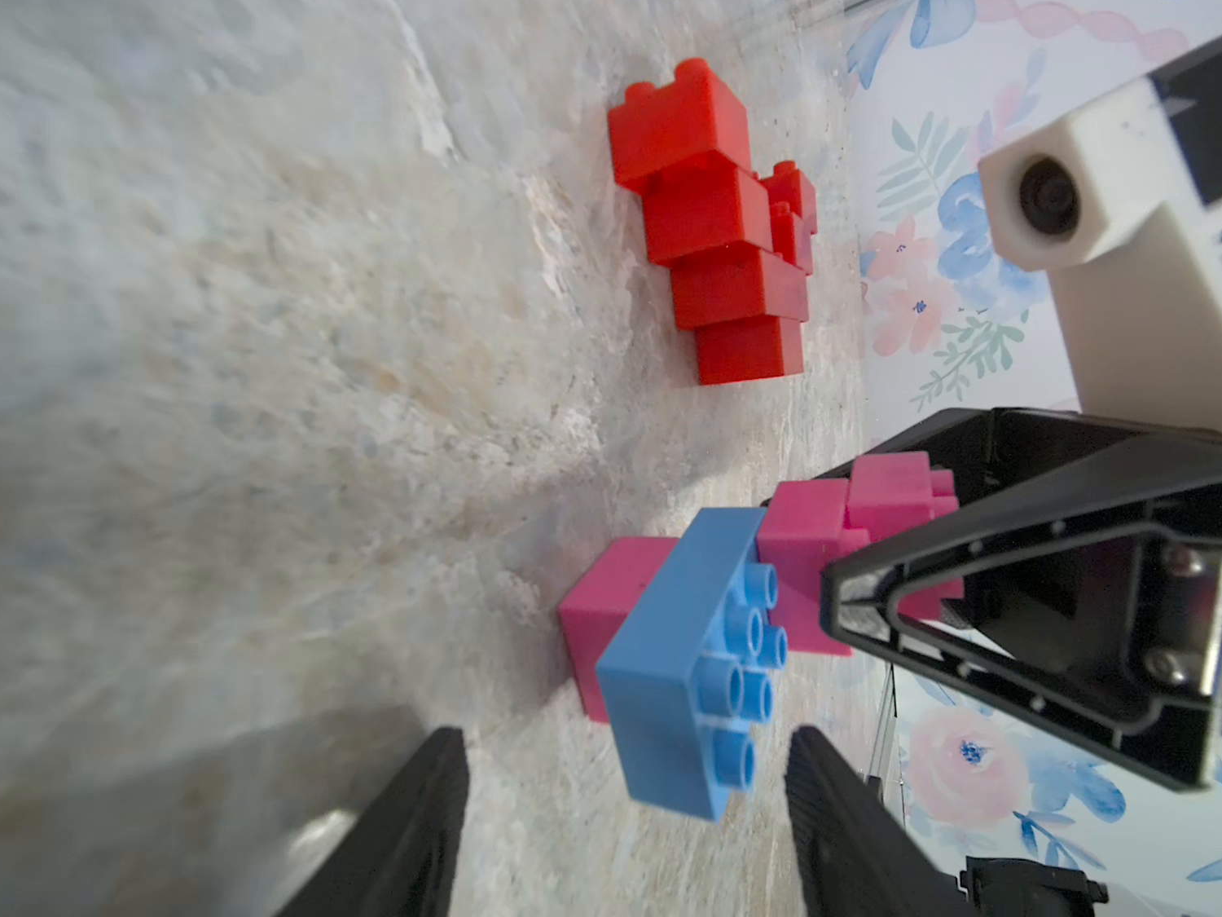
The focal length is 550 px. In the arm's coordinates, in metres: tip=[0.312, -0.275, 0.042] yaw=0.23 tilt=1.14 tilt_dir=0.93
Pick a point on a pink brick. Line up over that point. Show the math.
Pink brick: at (806, 535)
Where the gripper would land: (503, 717)
Gap right in the picture ≈ 0.043 m
Gap up in the picture ≈ 0.034 m
Picture right, in the arm's axes = (cos(yaw), sin(yaw)) = (cos(0.23), sin(0.23)) = (0.974, 0.228)
Picture up, in the arm's axes = (-sin(yaw), cos(yaw)) = (-0.228, 0.974)
Move = gap right × picture right + gap up × picture up = 0.043 × (0.974, 0.228) + 0.034 × (-0.228, 0.974) = (0.034, 0.043) m
New position = tip + move = (0.312, -0.275) + (0.034, 0.043) = (0.346, -0.232) m
Length of the move = √(0.034² + 0.043²) = 0.055 m
Lined up before moving (within 0.02 m)? 0.055 ≥ 0.02, so no
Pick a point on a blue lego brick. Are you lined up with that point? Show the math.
Blue lego brick: at (687, 663)
Where the gripper would land: (503, 717)
Gap right in the picture ≈ 0.003 m
Gap up in the picture ≈ 0.014 m
Picture right, in the arm's axes = (cos(yaw), sin(yaw)) = (cos(0.23), sin(0.23)) = (0.974, 0.228)
Picture up, in the arm's axes = (-sin(yaw), cos(yaw)) = (-0.228, 0.974)
Move = gap right × picture right + gap up × picture up = 0.003 × (0.974, 0.228) + 0.014 × (-0.228, 0.974) = (0.000, 0.014) m
New position = tip + move = (0.312, -0.275) + (0.000, 0.014) = (0.312, -0.261) m
Length of the move = √(0.000² + 0.014²) = 0.014 m
Lined up (within 0.02 m)? 0.014 < 0.02, so yes
